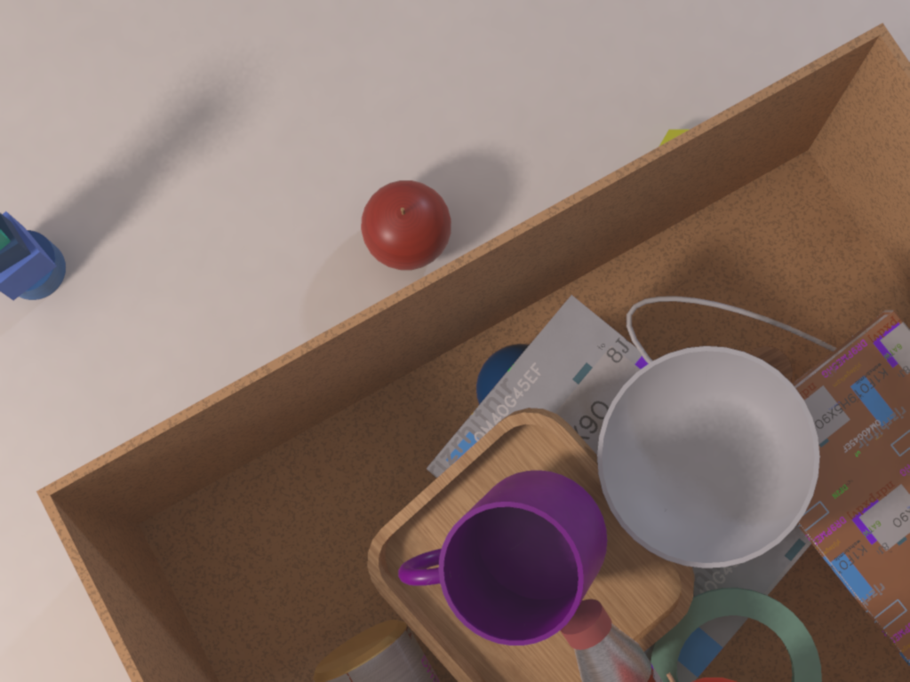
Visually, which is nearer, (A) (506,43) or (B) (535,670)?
(B) (535,670)

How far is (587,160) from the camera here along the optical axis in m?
1.131

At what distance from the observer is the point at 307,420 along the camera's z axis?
1062 millimetres

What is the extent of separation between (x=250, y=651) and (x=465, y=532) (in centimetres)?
25.1

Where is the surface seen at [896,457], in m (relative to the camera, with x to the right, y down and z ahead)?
(0.287, 0.076, 0.941)

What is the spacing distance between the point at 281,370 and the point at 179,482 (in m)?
0.183

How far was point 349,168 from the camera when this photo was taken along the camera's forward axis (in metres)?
1.136

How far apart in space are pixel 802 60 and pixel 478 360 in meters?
0.352

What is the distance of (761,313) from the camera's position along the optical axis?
1.099 metres

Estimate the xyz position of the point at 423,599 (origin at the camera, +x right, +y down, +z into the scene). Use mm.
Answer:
(-22, 177, 985)

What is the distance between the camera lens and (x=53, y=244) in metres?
1.115

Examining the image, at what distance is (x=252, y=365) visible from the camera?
3.630ft

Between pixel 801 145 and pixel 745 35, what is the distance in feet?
0.375

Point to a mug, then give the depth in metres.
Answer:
[518,559], 0.927 metres

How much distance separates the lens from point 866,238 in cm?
110.8

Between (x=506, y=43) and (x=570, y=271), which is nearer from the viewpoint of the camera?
(x=570, y=271)

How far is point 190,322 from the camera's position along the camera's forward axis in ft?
3.658

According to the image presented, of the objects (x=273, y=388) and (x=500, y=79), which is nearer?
(x=273, y=388)
